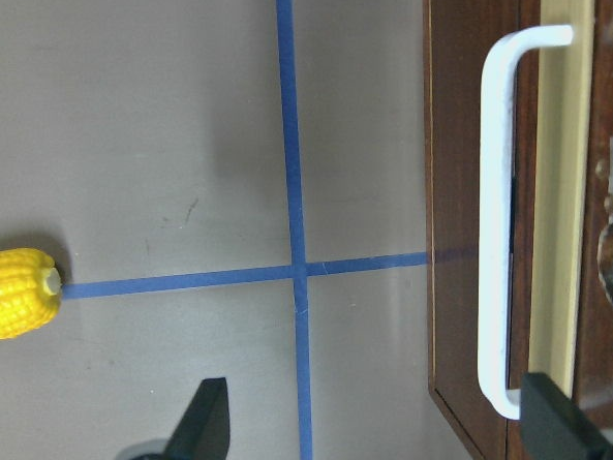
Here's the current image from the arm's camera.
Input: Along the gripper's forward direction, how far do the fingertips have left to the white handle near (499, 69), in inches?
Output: Approx. 1.2 in
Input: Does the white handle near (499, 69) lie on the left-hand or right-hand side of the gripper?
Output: Right
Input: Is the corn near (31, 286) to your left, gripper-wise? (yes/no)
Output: Yes
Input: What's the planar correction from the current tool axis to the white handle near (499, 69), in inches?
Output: Right: 2.0 in, then up: 4.3 in
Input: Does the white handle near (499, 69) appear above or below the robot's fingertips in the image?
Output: Above
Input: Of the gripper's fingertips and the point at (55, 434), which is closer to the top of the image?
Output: The gripper's fingertips
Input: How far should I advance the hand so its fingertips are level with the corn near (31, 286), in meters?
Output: Approx. 0.109 m
